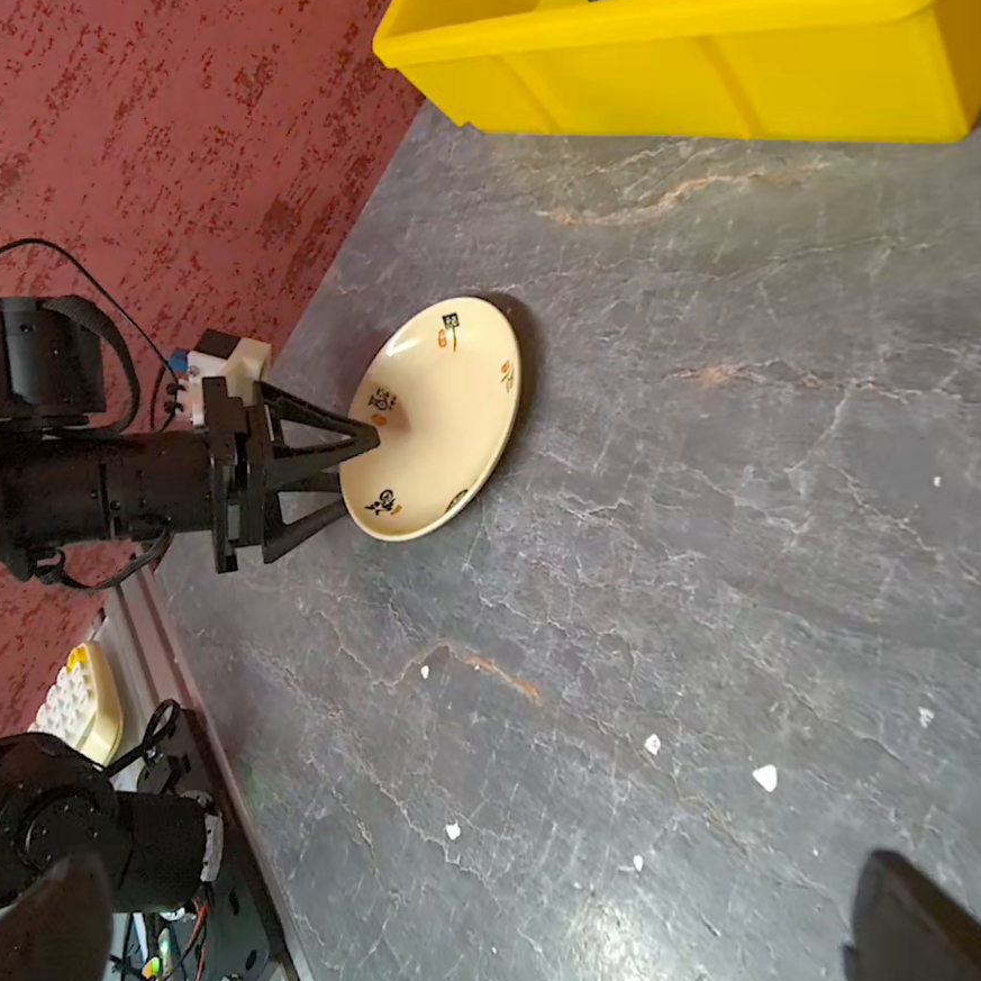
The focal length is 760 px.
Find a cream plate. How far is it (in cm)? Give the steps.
Pixel: (446, 372)
Endpoints: (369, 534), (491, 305)
Size in the image = sqrt((491 - 369)**2 + (534 - 305)**2) = 259 px
True size ~ 15.2 cm
Distance from the camera = focal length * true size / size in the image = 760 * 15.2 / 259 = 44.6 cm
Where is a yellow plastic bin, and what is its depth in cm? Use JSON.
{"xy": [857, 54], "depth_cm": 29.3}
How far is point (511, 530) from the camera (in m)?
0.412
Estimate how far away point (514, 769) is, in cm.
36.1
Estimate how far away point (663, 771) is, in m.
0.313
